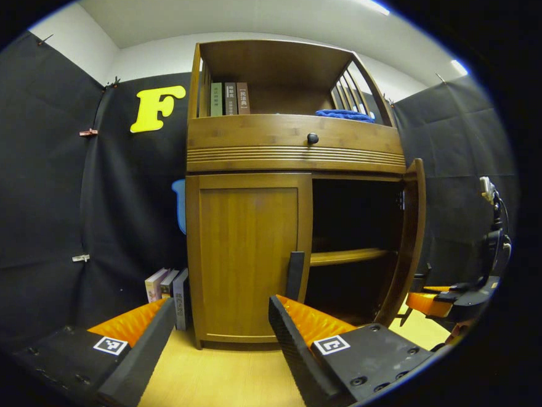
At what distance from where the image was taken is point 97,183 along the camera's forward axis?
2.342 feet

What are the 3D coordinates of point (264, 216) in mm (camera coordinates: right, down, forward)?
(-14, 31, 428)

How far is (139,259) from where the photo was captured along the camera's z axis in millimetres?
779

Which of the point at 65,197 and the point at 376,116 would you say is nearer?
the point at 65,197

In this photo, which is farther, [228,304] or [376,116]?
[376,116]

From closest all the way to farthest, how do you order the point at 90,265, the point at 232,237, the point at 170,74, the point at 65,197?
the point at 232,237
the point at 65,197
the point at 90,265
the point at 170,74

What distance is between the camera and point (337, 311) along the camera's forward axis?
57.3 centimetres

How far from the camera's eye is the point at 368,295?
591mm

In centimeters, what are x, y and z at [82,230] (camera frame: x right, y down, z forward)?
(-93.1, 15.6, 64.7)

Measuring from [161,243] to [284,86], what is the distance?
106.6 cm

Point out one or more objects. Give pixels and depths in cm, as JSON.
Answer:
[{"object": "blue cloth", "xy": [345, 114], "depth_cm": 53.0}, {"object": "shelf", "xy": [349, 256], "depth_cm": 48.7}, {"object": "flat black handle", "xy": [295, 275], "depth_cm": 41.0}, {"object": "tall brown wooden shoe cabinet", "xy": [291, 147], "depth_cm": 43.5}]

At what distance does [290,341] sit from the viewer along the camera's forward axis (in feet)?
0.271

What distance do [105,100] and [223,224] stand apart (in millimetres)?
1172

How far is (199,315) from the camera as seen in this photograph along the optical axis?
421mm

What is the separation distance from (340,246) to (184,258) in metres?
0.683

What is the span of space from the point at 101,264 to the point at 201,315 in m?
0.744

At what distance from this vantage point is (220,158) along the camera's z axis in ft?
1.365

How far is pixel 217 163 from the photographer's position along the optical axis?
1.361 ft
